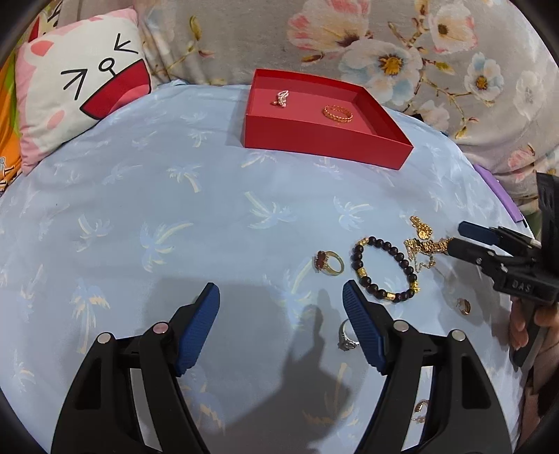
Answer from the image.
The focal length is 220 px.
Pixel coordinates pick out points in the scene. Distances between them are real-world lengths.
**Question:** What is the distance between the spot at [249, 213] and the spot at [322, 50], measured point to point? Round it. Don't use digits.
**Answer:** forty-six centimetres

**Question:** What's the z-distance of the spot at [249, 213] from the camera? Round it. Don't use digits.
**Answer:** eighteen centimetres

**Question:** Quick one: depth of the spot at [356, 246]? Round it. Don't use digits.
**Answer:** seventeen centimetres

